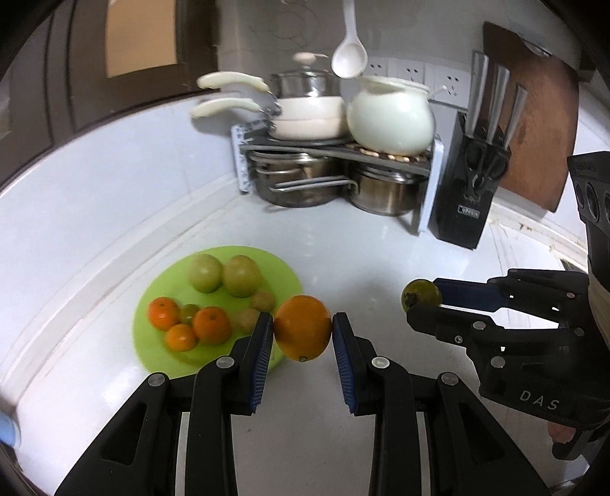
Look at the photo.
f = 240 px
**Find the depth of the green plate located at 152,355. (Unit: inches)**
8.2 in.

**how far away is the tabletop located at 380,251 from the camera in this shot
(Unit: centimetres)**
36.2 cm.

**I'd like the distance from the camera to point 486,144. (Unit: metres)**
0.232 m.

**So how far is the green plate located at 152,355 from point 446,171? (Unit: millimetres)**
540 mm.

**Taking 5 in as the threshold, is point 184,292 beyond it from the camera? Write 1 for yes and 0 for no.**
1

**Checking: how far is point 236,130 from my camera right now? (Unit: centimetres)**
42.3 cm.

